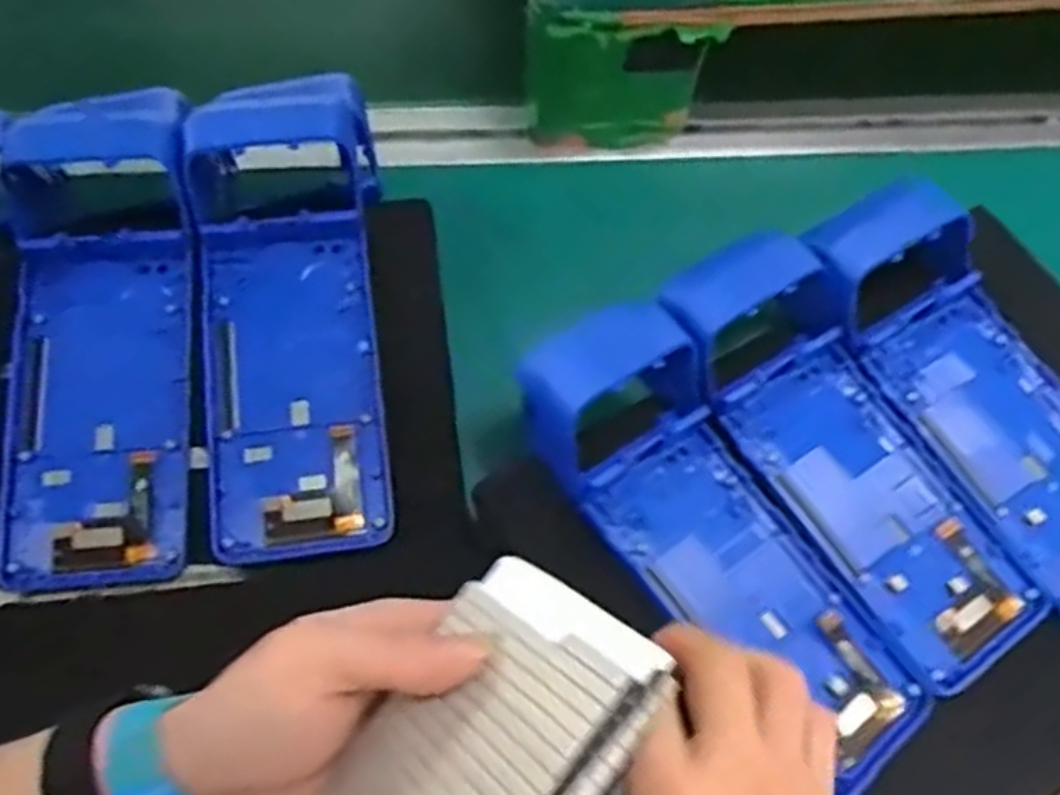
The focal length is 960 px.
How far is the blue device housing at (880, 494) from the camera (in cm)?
45.1
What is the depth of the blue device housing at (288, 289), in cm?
46.0
